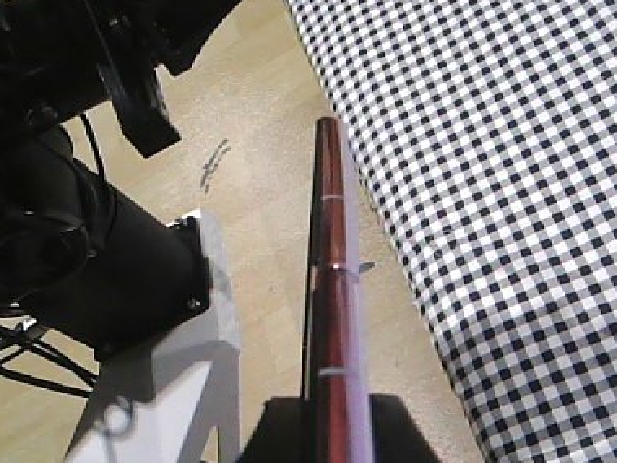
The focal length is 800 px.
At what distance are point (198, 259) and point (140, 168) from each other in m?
1.37

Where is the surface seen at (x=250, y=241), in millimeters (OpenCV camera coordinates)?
(-114, 20, 1619)

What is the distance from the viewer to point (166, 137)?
0.42 meters

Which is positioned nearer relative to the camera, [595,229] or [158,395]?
[158,395]

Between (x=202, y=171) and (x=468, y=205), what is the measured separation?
1.07 meters

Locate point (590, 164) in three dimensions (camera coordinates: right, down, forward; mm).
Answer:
(267, -63, 757)

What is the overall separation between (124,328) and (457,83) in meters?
0.50

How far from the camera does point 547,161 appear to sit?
778 mm

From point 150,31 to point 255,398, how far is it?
113.1cm

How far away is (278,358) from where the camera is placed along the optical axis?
147.0 cm

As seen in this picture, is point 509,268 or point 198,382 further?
point 509,268

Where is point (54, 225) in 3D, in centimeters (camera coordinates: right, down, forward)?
(-13.3, -0.3, 43.0)

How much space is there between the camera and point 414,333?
135.9cm

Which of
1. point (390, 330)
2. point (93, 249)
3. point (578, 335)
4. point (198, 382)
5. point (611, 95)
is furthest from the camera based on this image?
point (390, 330)

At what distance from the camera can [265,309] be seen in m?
1.53

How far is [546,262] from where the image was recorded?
0.72 m

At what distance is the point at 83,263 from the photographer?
46.4cm

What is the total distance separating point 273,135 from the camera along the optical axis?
173.5 cm

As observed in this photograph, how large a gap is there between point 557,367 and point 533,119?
0.27 meters

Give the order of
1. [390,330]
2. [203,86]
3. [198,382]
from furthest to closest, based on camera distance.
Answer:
[203,86], [390,330], [198,382]

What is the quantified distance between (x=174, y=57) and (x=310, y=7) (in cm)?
70.0

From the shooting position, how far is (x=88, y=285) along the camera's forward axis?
49.7cm
